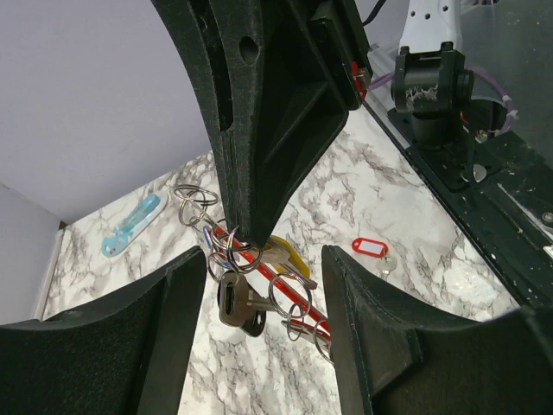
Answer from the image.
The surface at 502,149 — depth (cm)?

44.6 centimetres

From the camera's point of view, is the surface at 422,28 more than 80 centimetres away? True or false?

False

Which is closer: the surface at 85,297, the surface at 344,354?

The surface at 344,354

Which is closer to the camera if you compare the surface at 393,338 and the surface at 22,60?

The surface at 393,338

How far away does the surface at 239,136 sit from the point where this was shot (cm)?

13.5 centimetres

